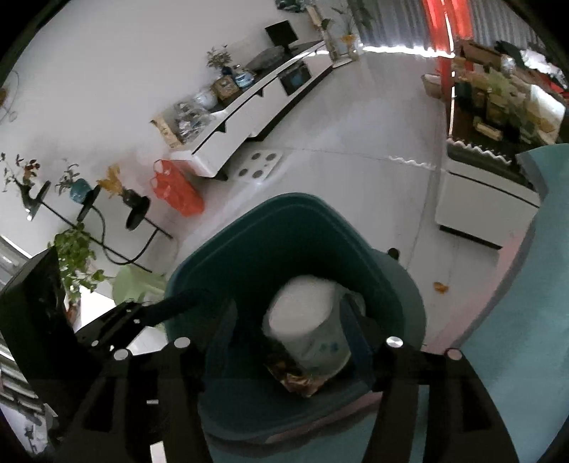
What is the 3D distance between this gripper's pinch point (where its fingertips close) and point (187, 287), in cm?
16.4

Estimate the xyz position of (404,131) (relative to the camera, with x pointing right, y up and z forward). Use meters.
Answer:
(0.754, 0.745, 1.110)

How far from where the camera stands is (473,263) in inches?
24.91

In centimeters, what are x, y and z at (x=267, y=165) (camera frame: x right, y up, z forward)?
(-13.4, 55.3, 140.1)

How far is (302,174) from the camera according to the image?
4.063 ft

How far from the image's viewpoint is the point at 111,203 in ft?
3.59

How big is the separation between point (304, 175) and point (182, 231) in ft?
2.99

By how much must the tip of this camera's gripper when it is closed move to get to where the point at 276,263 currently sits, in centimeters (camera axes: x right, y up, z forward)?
(-1.5, 1.5, 15.7)

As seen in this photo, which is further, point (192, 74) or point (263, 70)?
point (263, 70)

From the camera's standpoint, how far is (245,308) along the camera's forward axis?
313 mm

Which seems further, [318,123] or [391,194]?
[318,123]

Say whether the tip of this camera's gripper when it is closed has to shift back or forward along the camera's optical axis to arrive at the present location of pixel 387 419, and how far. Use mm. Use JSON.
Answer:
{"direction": "back", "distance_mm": 88}

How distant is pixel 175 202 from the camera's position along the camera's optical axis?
129.1 cm

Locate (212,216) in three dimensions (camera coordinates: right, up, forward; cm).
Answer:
(-49.1, 20.4, 136.7)

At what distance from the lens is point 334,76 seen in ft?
5.98

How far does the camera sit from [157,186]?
1233 mm

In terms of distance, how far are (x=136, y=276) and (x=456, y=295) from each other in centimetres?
147.1

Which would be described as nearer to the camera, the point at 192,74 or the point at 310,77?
the point at 192,74

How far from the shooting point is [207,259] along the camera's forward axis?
0.26m

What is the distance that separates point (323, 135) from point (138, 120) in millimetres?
1332

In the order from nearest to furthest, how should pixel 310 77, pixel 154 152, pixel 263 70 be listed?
1. pixel 154 152
2. pixel 263 70
3. pixel 310 77

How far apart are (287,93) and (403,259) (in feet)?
5.45

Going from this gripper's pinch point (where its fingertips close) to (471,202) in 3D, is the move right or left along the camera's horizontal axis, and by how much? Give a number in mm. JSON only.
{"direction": "right", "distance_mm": 609}

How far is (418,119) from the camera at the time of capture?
43.82 inches

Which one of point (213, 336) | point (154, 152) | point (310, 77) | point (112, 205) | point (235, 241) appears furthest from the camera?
point (310, 77)

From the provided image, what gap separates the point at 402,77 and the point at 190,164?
211.0cm

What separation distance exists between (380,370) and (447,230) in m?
0.95
